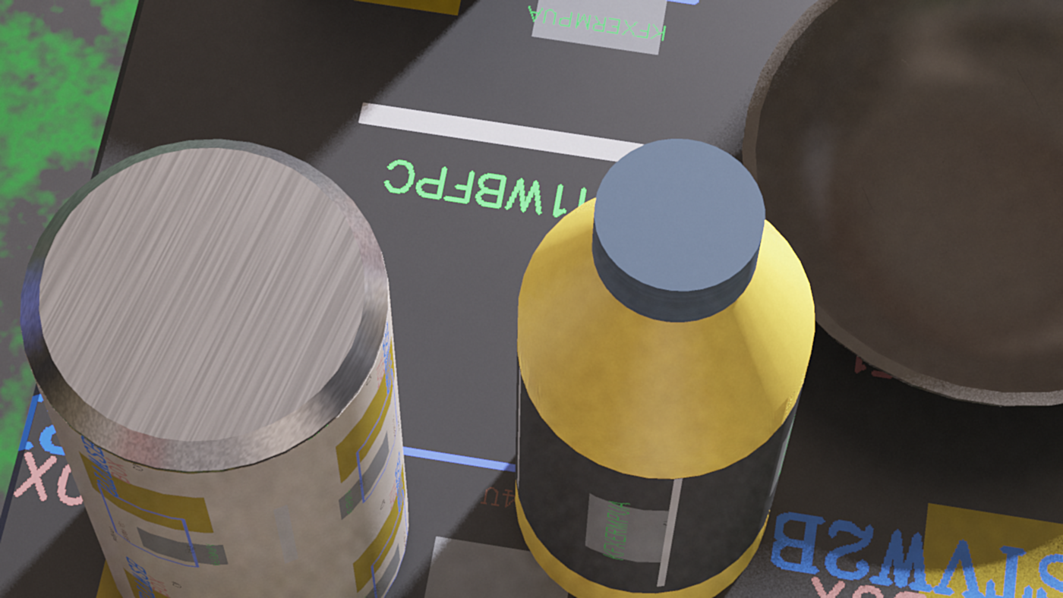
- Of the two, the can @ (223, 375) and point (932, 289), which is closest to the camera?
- the can @ (223, 375)
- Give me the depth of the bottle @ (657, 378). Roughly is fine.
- 48 cm
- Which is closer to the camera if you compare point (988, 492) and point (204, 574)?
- point (204, 574)
